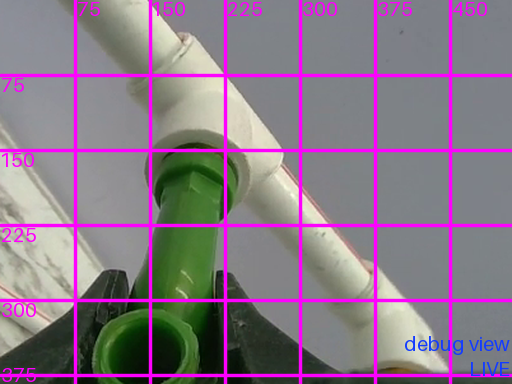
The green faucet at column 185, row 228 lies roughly 2 centimeters from the fingertips.
